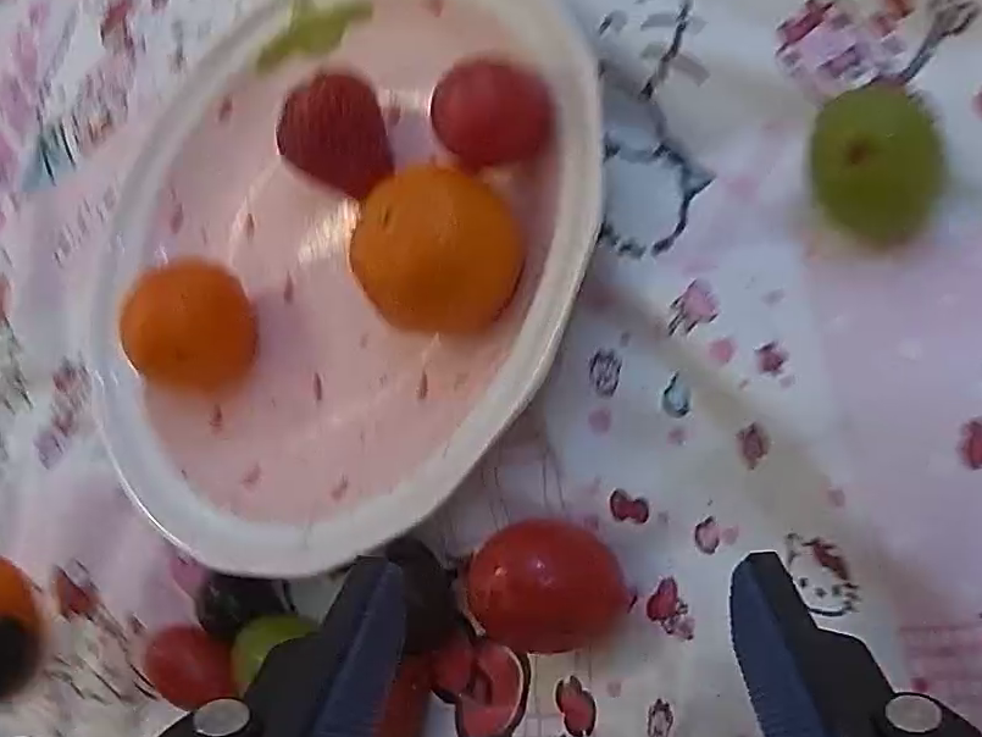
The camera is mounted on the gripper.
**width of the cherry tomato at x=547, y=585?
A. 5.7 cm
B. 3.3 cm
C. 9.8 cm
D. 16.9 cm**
B.

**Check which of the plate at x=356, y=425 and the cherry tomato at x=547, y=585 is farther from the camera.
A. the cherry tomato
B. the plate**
B.

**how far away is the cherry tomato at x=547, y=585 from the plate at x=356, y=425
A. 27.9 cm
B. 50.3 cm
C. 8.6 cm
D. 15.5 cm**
C.

